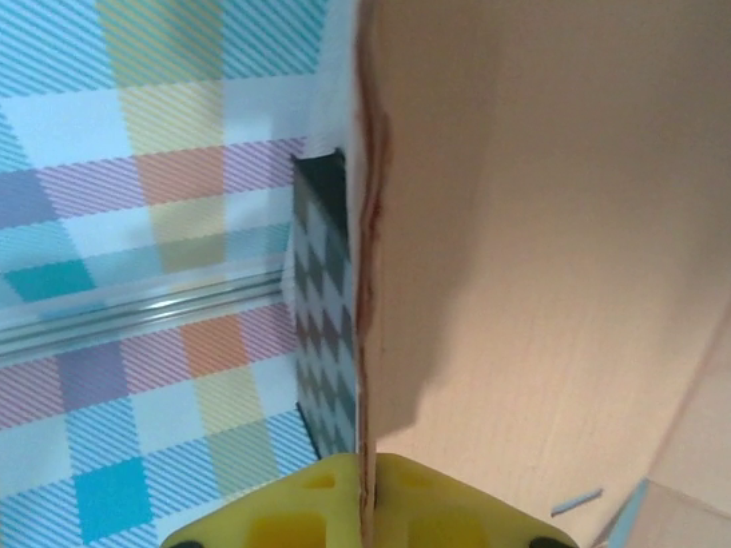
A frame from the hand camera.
* **nearer to lens (the spot at (62,4) / the card at (325,325)):** the spot at (62,4)
* **nearer to lens (the spot at (266,451) / the spot at (616,36)):** the spot at (616,36)
* **nearer to lens (the spot at (134,186) / the spot at (250,265)):** the spot at (134,186)
* **3D distance between the card at (325,325) and the spot at (134,186):** 26.6 centimeters
* **camera-to-spot at (313,63) distance:** 47.5 centimeters
* **range to the spot at (310,108):** 49.9 centimeters
